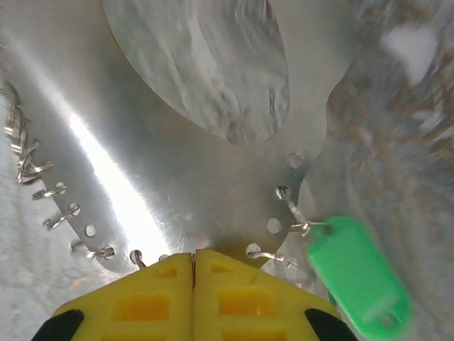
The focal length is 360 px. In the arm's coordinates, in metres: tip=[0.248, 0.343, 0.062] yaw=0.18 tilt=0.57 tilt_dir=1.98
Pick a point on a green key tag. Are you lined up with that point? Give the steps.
Green key tag: at (352, 276)
Spot straight below the gripper: (206, 244)
Offset right in the picture ≈ 0.050 m
Offset up in the picture ≈ -0.011 m
Picture right, in the arm's axes = (cos(yaw), sin(yaw)) = (cos(0.18), sin(0.18)) = (0.984, 0.179)
Picture up, in the arm's axes = (-sin(yaw), cos(yaw)) = (-0.179, 0.984)
Move = offset right * picture right + offset up * picture up = 0.050 * (0.984, 0.179) + (-0.011) * (-0.179, 0.984) = (0.051, -0.002) m
Goal = tip + move = (0.248, 0.343) + (0.051, -0.002) = (0.299, 0.341) m
Length of the move = sqrt(0.051^2 + (-0.002)^2) = 0.051 m
Lined up (within 0.02 m)? 0.051 >= 0.02, so no
